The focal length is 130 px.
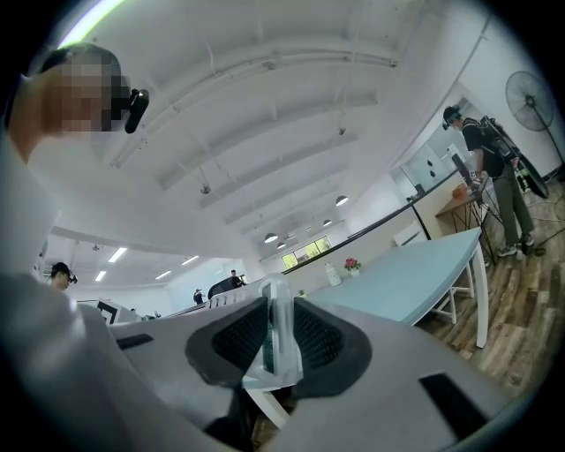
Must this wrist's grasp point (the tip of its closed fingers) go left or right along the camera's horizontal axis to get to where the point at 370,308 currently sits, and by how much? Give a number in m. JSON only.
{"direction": "right", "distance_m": 0.346}

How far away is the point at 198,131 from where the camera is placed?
5.780ft

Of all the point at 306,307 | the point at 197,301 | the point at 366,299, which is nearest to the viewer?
the point at 306,307

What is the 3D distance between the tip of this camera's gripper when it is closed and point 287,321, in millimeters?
27

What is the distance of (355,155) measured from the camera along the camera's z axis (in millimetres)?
4149

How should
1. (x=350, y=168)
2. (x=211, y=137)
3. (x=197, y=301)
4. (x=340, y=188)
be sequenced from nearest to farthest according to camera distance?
(x=211, y=137) → (x=197, y=301) → (x=350, y=168) → (x=340, y=188)

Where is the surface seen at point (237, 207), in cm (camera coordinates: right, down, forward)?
(-147.0, -74.1, 427.0)

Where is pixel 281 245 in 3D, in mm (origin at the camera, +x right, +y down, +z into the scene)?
(-50, 822, 6885)

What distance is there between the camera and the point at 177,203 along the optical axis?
2732 millimetres

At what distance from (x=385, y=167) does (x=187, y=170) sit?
5128mm

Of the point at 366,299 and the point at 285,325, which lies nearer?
the point at 285,325

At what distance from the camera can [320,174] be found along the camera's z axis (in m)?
4.593

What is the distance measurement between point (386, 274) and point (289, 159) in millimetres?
3670

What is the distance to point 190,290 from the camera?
15.395ft

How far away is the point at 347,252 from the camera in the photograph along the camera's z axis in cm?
106.4

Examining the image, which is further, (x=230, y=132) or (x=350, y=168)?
(x=350, y=168)

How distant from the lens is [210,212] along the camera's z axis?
3.797 m

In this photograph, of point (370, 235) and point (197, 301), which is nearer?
point (370, 235)

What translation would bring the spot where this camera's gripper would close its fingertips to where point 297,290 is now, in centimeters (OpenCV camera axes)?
(13.0, 44.8, 93.2)

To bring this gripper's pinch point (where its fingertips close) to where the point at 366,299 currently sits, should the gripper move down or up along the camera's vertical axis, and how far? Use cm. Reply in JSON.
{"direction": "down", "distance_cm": 25.7}

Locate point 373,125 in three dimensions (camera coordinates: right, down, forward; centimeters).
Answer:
(258.0, -294.0, 272.9)

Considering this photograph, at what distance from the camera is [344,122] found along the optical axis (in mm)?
2763

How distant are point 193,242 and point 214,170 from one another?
1821mm

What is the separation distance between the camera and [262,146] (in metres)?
2.758

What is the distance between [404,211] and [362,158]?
3942mm

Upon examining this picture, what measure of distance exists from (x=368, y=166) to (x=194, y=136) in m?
4.935

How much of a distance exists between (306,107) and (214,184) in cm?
278.5
